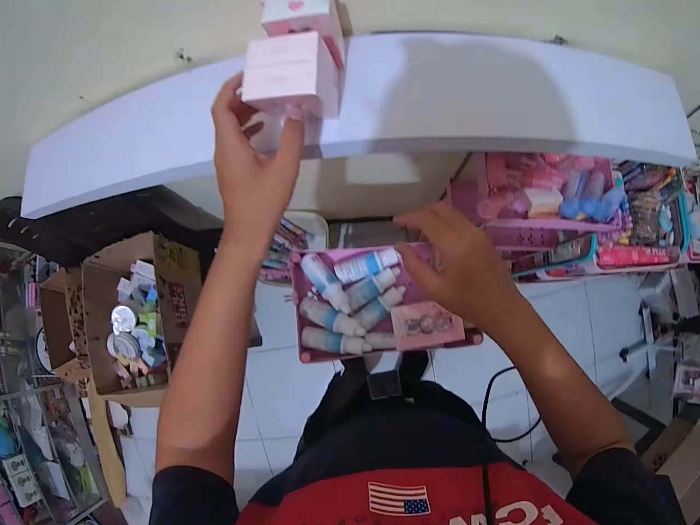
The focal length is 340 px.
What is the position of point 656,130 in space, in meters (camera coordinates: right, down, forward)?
(0.394, -0.177, 0.281)

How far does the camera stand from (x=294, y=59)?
0.249 m

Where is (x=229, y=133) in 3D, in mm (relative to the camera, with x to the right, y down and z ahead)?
(-108, -112, 272)

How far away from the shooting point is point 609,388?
120.0 centimetres

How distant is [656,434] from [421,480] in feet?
4.301

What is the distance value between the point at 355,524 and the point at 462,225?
28.7 cm

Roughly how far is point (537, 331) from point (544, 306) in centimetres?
136.8

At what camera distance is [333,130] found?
1.154ft

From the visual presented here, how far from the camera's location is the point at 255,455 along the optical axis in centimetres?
126.1

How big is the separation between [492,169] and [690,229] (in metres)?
0.768

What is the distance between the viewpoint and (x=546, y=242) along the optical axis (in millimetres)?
796

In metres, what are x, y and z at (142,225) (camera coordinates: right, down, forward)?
(-0.545, -0.097, 0.771)

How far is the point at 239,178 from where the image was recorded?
28.3cm

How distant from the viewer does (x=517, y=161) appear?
542 millimetres

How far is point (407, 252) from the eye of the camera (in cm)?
34.5

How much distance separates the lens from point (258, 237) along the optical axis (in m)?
0.297

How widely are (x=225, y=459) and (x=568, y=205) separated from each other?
2.107 feet

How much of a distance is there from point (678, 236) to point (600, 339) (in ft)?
2.693
